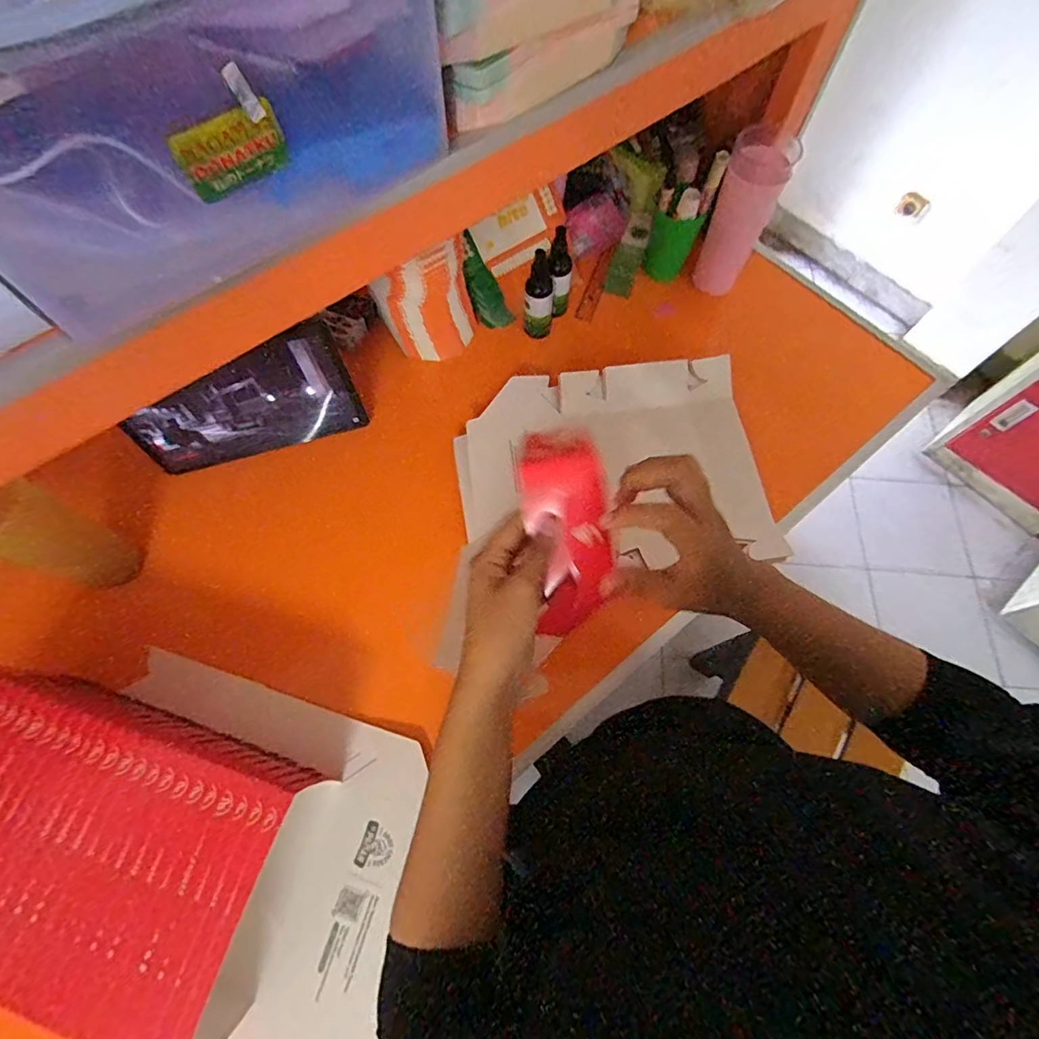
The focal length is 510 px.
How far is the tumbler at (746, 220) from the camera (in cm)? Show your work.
Edges: (777, 129), (700, 292)
True size: about 23.8 cm
Size in pixels = sqrt((777 - 700)^2 + (292 - 129)^2) = 180 px
Distance from the camera = focal length * true size / size in pixels = 510 * 23.8 / 180 = 67.4 cm
